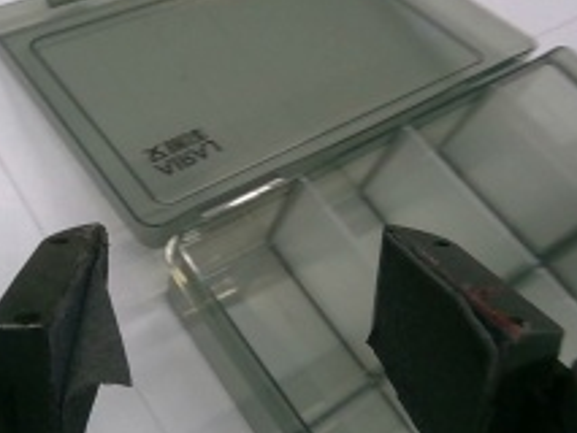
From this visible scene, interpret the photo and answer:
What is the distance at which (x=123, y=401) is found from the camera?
0.583 feet

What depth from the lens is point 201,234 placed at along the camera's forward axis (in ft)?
0.709

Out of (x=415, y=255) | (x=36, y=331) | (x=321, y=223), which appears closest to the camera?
(x=36, y=331)

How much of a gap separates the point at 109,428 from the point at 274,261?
0.277 ft

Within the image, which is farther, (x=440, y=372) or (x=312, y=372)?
(x=312, y=372)

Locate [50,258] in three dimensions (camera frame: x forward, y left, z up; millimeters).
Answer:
(85, 36, -6)

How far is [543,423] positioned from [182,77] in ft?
0.697

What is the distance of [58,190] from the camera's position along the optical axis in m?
0.210

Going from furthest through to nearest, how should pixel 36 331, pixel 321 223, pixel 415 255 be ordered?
pixel 321 223
pixel 415 255
pixel 36 331

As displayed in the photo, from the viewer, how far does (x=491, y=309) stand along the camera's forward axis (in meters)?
0.080

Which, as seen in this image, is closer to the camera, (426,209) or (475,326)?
(475,326)

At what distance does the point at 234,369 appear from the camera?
19.1cm

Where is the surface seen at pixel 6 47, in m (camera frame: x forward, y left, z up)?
(0.230, 0.116, 0.070)

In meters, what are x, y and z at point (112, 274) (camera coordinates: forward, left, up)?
(0.199, 0.062, -0.020)

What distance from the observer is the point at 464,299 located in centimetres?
8.3

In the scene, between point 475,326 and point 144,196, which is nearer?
point 475,326

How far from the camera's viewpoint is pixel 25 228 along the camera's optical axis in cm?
19.8

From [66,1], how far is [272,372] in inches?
7.30

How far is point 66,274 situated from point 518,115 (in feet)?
0.689

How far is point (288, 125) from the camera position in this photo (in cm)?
25.9

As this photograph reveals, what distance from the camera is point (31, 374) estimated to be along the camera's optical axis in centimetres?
6.7

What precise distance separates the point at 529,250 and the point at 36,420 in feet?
0.756
